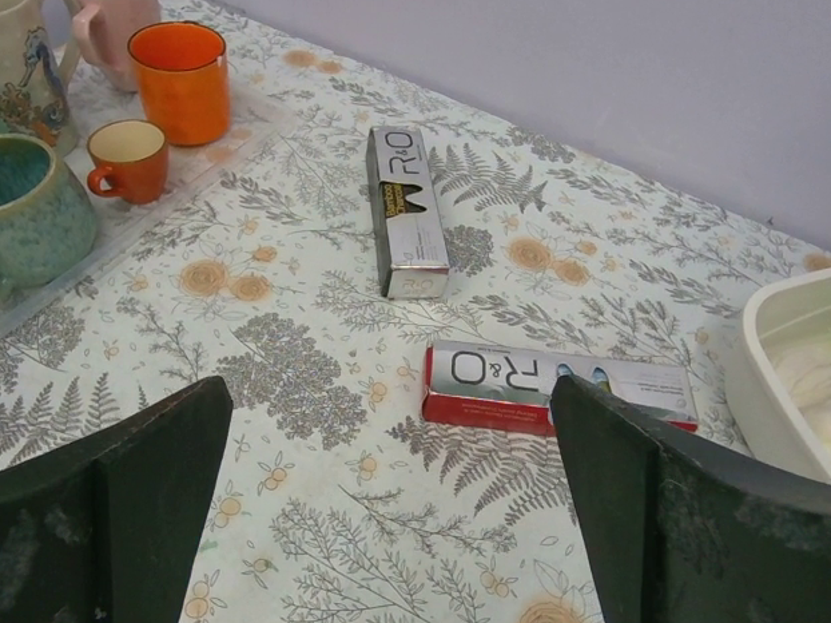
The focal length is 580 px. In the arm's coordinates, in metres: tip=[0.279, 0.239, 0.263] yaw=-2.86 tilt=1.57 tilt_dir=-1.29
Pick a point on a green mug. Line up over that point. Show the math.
Green mug: at (2, 211)
Spot straight below the gripper: (370, 617)
Gap right in the picture ≈ -0.263 m
Gap up in the picture ≈ 0.226 m
Picture right, in the arm's axes = (cos(yaw), sin(yaw)) = (cos(-2.86), sin(-2.86)) = (-0.961, -0.278)
Picture up, in the arm's axes = (-sin(yaw), cos(yaw)) = (0.278, -0.961)
Move = gap right · picture right + gap up · picture up = -0.263 · (-0.961, -0.278) + 0.226 · (0.278, -0.961) = (0.316, -0.144) m
New position = tip + move = (0.279, 0.239) + (0.316, -0.144) = (0.595, 0.095) m
Length of the move = √(0.316² + (-0.144)²) = 0.347 m
Already lined up (within 0.02 m)? 0.347 ≥ 0.02, so no
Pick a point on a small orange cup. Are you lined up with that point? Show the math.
Small orange cup: at (128, 158)
Spot straight below the gripper: (370, 617)
Gap right in the picture ≈ -0.214 m
Gap up in the picture ≈ 0.329 m
Picture right, in the arm's axes = (cos(yaw), sin(yaw)) = (cos(-2.86), sin(-2.86)) = (-0.961, -0.278)
Picture up, in the arm's axes = (-sin(yaw), cos(yaw)) = (0.278, -0.961)
Move = gap right · picture right + gap up · picture up = -0.214 · (-0.961, -0.278) + 0.329 · (0.278, -0.961) = (0.297, -0.257) m
New position = tip + move = (0.279, 0.239) + (0.297, -0.257) = (0.576, -0.018) m
Length of the move = √(0.297² + (-0.257)²) = 0.393 m
Lined up (within 0.02 m)? 0.393 ≥ 0.02, so no
